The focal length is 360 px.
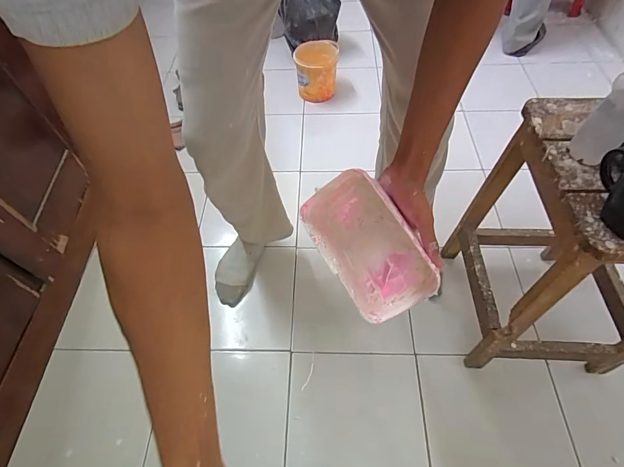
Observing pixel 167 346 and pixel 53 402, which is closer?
pixel 167 346

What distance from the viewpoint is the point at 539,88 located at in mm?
1613

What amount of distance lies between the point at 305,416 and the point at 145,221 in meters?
0.685

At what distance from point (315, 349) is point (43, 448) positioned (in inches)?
25.24

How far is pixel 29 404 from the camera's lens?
0.845 meters

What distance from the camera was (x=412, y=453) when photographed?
0.775 metres

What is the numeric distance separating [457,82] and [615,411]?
817mm

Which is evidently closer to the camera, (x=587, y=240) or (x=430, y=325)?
(x=587, y=240)

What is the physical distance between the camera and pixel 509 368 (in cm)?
86.5

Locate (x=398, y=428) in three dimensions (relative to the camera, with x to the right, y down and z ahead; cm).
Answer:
(19.1, 43.2, 80.5)

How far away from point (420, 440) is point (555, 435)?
0.961 ft

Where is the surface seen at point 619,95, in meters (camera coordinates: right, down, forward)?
(0.376, -0.169, 0.445)

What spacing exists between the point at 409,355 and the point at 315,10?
1315mm

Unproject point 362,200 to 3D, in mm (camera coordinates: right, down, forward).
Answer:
(72, -48, 519)

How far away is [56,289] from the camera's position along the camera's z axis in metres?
0.935

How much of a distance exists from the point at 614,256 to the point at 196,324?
0.489 metres

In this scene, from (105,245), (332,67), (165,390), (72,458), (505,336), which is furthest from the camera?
(332,67)

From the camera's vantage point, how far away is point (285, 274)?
3.325 feet

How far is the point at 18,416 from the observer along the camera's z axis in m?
0.822

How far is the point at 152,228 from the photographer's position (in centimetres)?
30.1

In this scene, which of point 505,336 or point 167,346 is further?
point 505,336

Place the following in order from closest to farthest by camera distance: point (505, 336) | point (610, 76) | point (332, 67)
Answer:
1. point (505, 336)
2. point (332, 67)
3. point (610, 76)

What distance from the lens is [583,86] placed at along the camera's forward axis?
1522 millimetres
